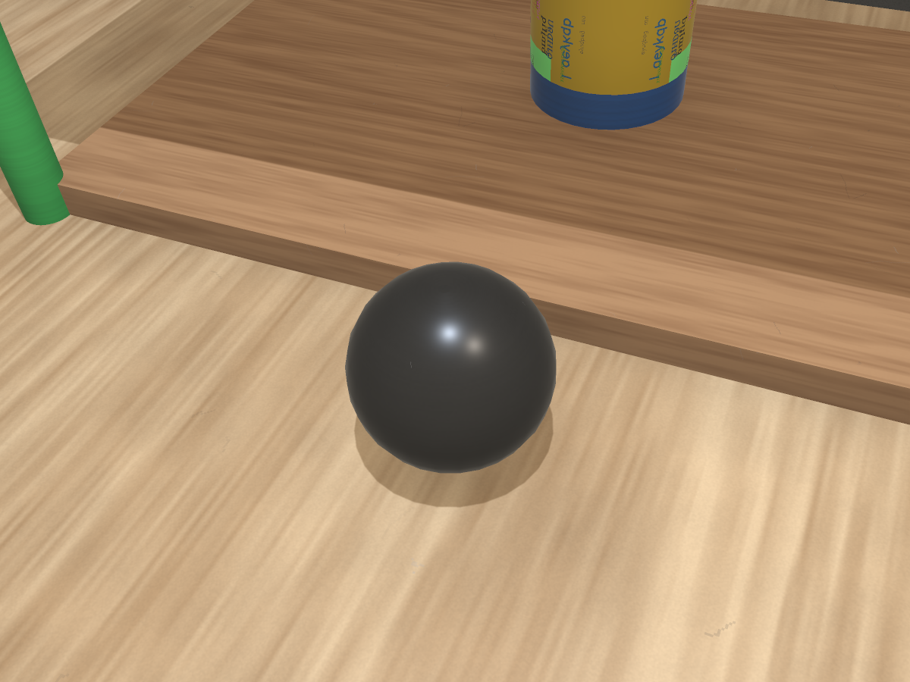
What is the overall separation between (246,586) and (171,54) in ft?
0.980

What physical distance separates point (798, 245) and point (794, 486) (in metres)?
0.088

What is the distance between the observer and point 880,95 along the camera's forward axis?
362mm

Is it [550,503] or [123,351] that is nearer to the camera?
[550,503]

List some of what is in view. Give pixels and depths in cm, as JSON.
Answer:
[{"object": "ball", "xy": [450, 367], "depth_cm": 22.2}]

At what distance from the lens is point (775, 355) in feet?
0.876

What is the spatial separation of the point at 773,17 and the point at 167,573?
1.124 ft

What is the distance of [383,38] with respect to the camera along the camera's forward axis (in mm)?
415

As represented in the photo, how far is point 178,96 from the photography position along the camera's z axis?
0.388 m

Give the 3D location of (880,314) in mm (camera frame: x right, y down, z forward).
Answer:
(127, -8, 277)

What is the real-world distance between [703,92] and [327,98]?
0.499 ft

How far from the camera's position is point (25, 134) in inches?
12.89

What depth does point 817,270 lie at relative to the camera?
0.957 ft

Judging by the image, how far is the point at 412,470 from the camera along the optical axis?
26.2 centimetres

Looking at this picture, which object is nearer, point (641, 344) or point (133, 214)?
point (641, 344)

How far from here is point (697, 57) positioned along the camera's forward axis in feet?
1.279

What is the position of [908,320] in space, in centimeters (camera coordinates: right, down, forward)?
(13.4, -0.6, 27.4)

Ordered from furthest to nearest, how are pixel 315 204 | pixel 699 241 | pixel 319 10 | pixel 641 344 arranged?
pixel 319 10
pixel 315 204
pixel 699 241
pixel 641 344
